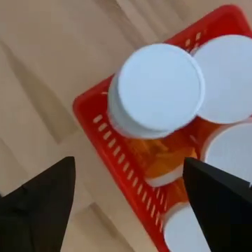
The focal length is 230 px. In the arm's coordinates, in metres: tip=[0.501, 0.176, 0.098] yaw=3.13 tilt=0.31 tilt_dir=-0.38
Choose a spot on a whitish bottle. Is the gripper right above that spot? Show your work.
Whitish bottle: pixel (155, 88)
Spot straight below the gripper: (154, 121)
Gap right in the image: about 0.011 m
Gap up in the image: about 0.037 m
Image right, in the arm's axes = (cos(yaw), sin(yaw)) = (cos(3.13), sin(3.13)) = (-1.000, 0.012)
Image up, in the arm's axes = (-sin(yaw), cos(yaw)) = (-0.012, -1.000)
Move = gap right * image right + gap up * image up = 0.011 * (-1.000, 0.012) + 0.037 * (-0.012, -1.000) = (-0.011, -0.037) m
New position = tip + move = (0.501, 0.176) + (-0.011, -0.037) = (0.490, 0.139) m
Length of the move = sqrt((-0.011)^2 + (-0.037)^2) = 0.039 m
Lined up (within 0.02 m)? 0.039 >= 0.02, so no
